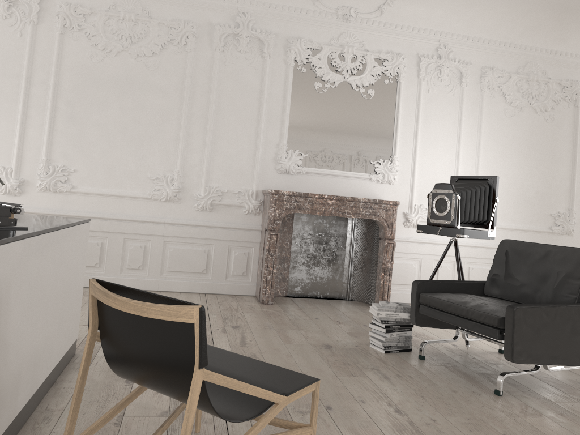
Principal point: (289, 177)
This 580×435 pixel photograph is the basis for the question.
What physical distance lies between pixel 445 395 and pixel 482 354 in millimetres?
1195

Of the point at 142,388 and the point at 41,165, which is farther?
the point at 41,165

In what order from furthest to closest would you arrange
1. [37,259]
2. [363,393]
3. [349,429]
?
[363,393], [349,429], [37,259]

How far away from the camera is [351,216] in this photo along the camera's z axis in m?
5.62

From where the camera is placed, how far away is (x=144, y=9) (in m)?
5.70

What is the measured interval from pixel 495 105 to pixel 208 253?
413 centimetres

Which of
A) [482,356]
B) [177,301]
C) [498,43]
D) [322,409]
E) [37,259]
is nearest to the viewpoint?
[177,301]

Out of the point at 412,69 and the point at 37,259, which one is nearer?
the point at 37,259

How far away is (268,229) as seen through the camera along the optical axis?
5.45m

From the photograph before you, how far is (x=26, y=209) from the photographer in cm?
537

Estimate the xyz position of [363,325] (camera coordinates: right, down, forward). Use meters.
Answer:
(0.70, 1.42, 4.80)

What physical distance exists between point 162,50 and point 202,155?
1.28m

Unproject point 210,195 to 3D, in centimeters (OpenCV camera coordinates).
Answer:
(-91, 21, 575)

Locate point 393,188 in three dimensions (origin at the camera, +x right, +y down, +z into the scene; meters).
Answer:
(1.29, 0.14, 6.23)

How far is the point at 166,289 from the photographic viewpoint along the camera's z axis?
5623 millimetres

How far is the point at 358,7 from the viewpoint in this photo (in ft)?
20.2

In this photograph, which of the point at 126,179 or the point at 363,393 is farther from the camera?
the point at 126,179

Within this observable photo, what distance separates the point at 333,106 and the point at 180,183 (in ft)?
6.76

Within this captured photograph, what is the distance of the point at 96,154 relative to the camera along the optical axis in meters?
5.55

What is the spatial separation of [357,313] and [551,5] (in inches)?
175

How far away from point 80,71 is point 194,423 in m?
4.34

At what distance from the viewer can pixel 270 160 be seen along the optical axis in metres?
5.93

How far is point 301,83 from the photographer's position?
6045mm
